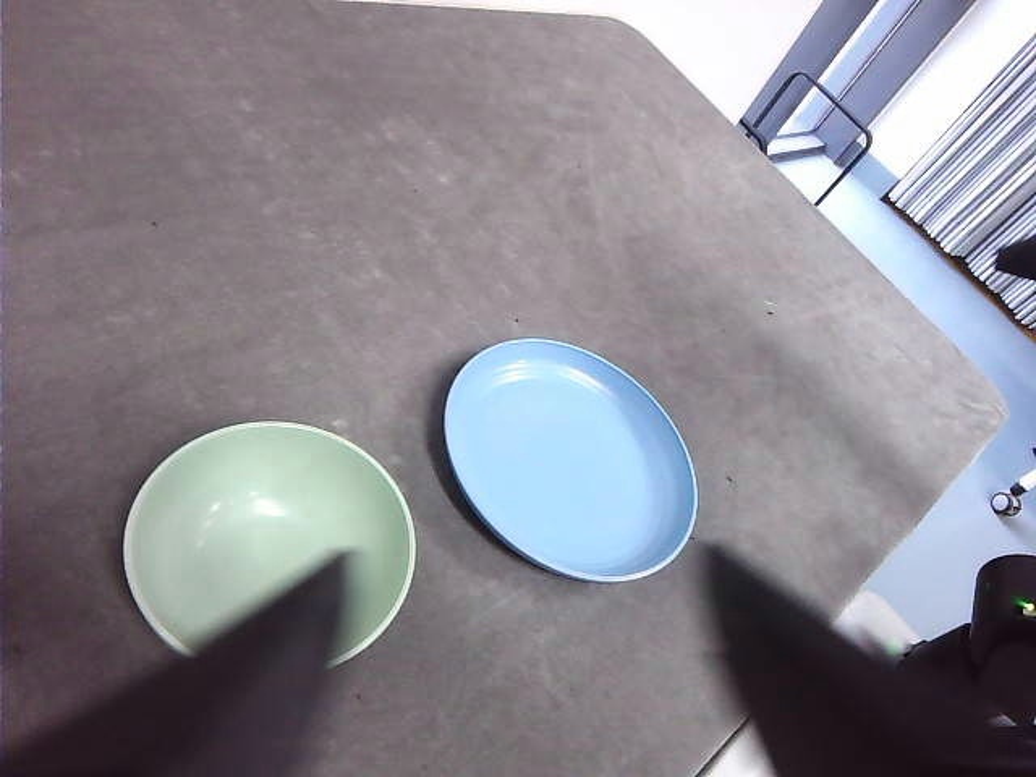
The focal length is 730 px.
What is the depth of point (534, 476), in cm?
51.6
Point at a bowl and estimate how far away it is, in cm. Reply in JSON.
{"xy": [261, 525], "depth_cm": 41.4}
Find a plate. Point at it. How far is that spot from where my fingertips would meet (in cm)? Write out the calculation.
Where the fingertips would meet: pixel (536, 565), depth ≈ 12.3 cm
Plate: pixel (567, 458), depth ≈ 53.6 cm
Ahead = object depth - fingertip depth = 53.6 - 12.3 = 41.3 cm
Right of the fingertips ≈ 2.6 cm
Down from the fingertips ≈ 2.1 cm
Straight-line distance = sqrt(ahead^2 + right^2 + down^2) = sqrt(41.3^2 + 2.6^2 + 2.1^2) = 41.4 cm
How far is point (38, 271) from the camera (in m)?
0.456
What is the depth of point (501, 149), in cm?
76.2
